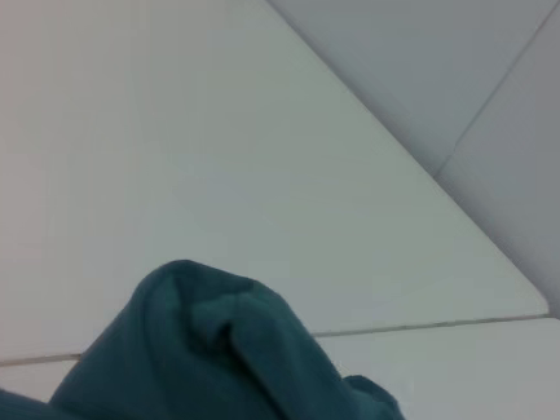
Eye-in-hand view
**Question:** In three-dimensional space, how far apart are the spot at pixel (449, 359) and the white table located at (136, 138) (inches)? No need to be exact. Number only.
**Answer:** 11

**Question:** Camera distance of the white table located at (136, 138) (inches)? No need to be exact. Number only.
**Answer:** 22

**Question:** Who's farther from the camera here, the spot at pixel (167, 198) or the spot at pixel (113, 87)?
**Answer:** spot at pixel (113, 87)

